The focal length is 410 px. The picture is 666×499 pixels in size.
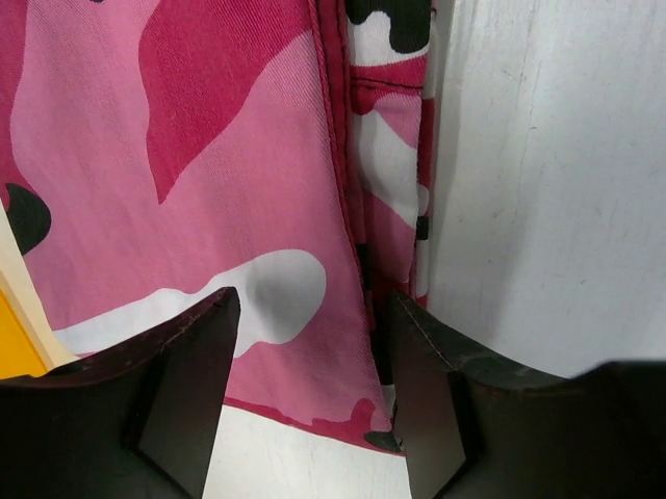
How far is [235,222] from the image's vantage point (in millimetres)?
150

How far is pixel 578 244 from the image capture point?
0.13 meters

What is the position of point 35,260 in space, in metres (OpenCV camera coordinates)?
(-0.152, 0.004, 0.212)

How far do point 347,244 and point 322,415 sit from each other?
8.3 cm

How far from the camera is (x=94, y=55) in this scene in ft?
0.47

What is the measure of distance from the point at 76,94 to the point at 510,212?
0.16 m

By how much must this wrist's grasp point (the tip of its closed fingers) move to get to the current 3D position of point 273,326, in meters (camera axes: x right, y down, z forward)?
(-0.015, 0.012, 0.013)

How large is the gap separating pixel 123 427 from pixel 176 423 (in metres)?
0.03

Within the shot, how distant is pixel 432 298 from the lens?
0.524 ft

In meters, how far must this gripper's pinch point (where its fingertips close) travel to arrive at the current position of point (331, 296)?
0.01

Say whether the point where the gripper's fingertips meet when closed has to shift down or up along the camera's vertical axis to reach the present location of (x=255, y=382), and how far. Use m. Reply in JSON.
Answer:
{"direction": "down", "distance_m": 0.043}

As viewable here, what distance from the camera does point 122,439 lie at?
0.223ft

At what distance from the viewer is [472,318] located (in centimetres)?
15.7

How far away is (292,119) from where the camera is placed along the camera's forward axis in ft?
0.38

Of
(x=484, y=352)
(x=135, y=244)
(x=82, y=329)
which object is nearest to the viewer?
(x=484, y=352)

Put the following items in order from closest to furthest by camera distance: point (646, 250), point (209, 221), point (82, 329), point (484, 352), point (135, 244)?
point (484, 352), point (646, 250), point (209, 221), point (135, 244), point (82, 329)

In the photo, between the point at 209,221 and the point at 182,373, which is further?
the point at 209,221

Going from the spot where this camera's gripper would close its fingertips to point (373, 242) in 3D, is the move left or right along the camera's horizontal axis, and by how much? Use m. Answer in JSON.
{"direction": "right", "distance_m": 0.022}

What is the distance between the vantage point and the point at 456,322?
0.529 feet

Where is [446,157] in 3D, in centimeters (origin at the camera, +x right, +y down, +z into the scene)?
(3.9, -3.1, 13.0)

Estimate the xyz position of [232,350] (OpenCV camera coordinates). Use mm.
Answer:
(-32, 34, 142)

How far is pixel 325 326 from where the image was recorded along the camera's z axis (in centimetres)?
14.9

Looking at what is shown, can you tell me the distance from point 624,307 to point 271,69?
0.435 ft

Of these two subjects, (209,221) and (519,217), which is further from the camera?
(209,221)

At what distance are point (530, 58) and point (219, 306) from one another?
112mm

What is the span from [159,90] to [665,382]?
0.493ft

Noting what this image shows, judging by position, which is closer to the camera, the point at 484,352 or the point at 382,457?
the point at 484,352
